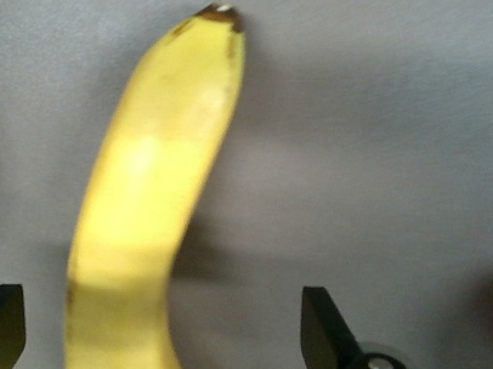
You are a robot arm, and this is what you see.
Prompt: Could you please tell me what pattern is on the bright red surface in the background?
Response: The surface is actually plain grey.

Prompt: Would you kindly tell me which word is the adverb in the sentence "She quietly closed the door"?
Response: The adverb is "quietly".

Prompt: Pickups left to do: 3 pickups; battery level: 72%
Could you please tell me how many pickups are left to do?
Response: There are 3 pickups left to do.

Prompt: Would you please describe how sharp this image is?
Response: Somewhat blurry and grainy

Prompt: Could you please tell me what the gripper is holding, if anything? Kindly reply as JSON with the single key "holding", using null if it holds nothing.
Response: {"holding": null}

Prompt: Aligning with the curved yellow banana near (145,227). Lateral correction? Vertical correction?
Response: 0.2 in to the left, 1.3 in up

